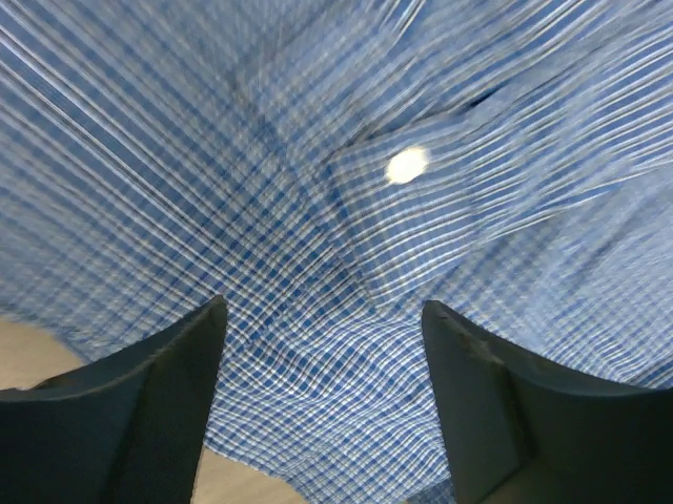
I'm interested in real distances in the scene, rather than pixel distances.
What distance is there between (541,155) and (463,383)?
0.387 feet

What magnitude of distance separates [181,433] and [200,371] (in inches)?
0.70

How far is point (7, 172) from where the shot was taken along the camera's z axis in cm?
14.3

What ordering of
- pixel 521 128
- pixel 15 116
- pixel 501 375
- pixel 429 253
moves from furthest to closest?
pixel 429 253
pixel 521 128
pixel 15 116
pixel 501 375

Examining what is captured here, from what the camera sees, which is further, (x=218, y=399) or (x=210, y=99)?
(x=218, y=399)

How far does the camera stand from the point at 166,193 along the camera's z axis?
0.500 ft

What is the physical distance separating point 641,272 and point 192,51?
9.02 inches

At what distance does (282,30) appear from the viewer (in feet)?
0.44

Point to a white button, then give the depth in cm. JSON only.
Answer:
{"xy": [407, 164], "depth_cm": 16.3}

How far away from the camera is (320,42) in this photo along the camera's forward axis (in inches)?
5.35

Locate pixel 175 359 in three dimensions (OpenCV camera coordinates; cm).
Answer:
(-3.7, 2.4, 9.4)

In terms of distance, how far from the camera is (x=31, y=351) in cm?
18.1

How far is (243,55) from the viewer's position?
135 millimetres

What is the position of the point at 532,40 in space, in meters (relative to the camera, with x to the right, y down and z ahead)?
(0.069, -0.075, 0.144)

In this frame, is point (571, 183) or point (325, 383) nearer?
point (571, 183)

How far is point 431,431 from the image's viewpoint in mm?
236

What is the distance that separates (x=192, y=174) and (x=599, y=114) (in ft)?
0.54

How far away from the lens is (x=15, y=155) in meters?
0.14
